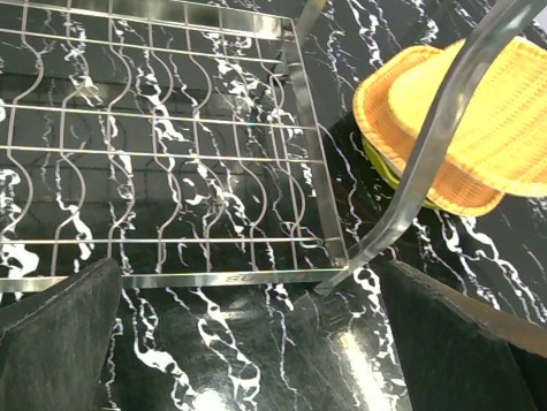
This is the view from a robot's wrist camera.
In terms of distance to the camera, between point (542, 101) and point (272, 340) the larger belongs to point (542, 101).
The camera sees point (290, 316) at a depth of 16.3 inches.
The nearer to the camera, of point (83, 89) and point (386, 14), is point (83, 89).
